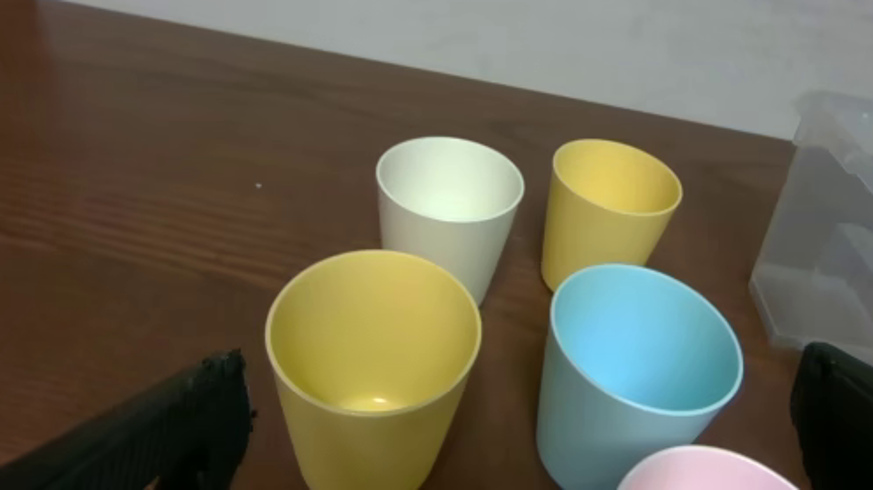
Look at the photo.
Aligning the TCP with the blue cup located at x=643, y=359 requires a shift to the right.
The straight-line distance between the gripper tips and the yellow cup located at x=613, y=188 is 10.7 in.
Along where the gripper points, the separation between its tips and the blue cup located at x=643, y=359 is 5.3 in.
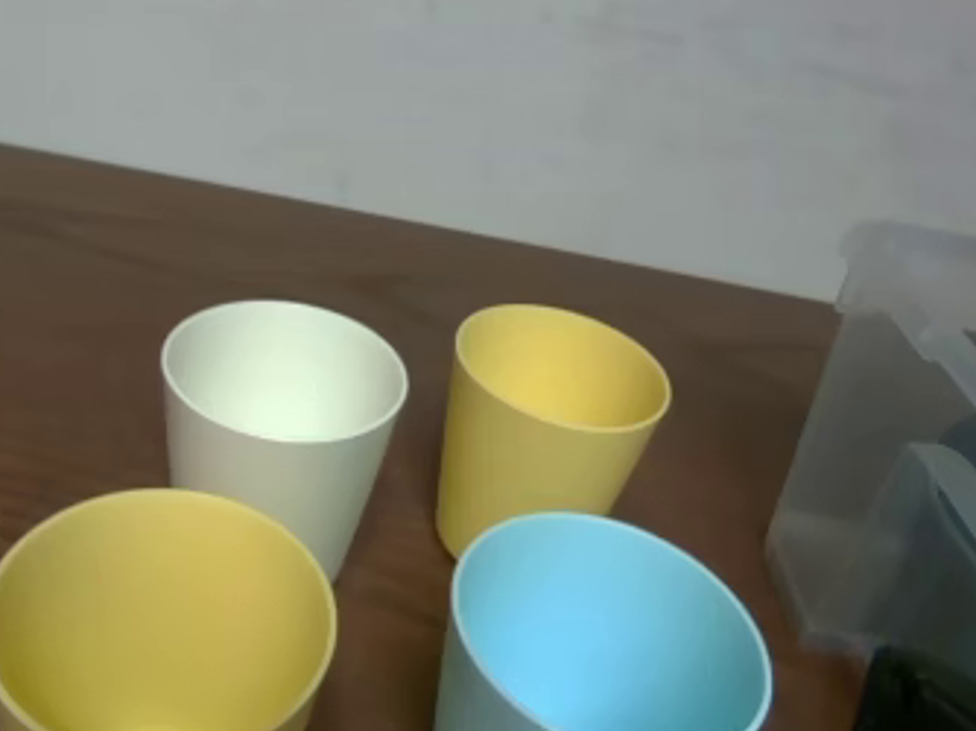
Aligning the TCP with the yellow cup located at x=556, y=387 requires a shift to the right.
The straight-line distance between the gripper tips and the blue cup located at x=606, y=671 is 7.7 in.
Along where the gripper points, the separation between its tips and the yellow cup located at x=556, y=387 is 9.8 in.
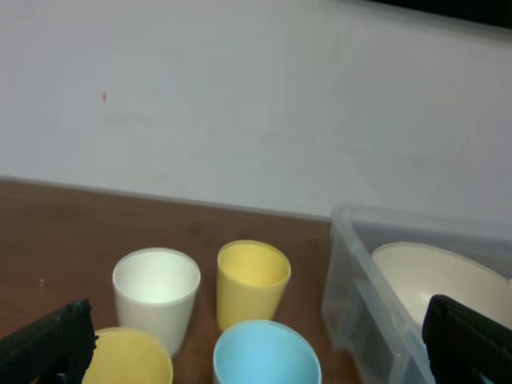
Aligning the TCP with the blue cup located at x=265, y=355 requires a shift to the right.
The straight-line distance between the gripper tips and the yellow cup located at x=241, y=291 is 9.4 in.
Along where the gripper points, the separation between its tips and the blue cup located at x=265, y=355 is 4.9 in.
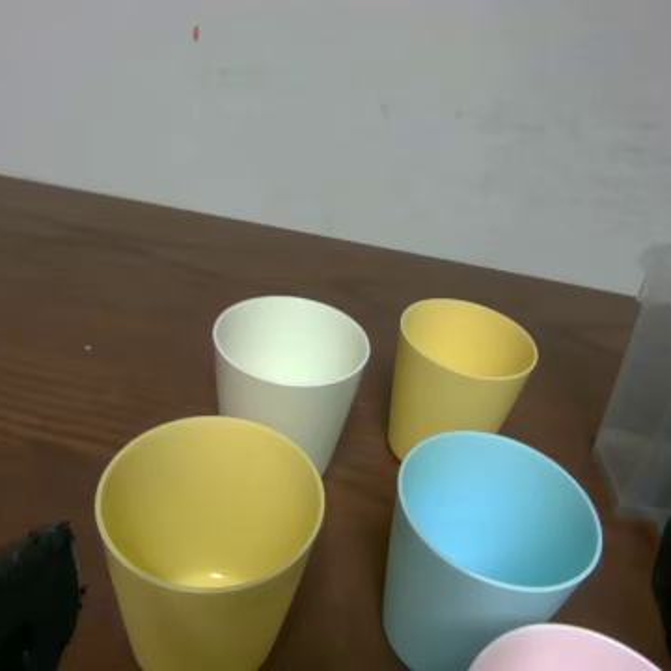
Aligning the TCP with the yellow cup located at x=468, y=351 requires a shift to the right.
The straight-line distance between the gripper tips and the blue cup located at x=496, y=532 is 7.7 in.
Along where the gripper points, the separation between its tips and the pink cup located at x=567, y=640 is 2.6 in.
